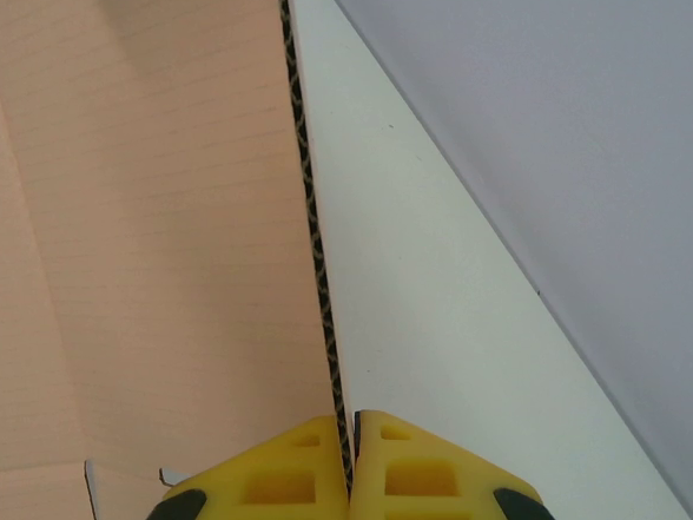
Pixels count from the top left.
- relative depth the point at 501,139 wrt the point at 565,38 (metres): 0.064
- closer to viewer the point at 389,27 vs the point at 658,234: point at 658,234
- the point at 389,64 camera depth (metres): 0.500
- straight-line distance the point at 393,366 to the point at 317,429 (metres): 0.254
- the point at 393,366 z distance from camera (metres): 0.330
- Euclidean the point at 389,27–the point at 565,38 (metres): 0.183
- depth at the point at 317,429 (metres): 0.084
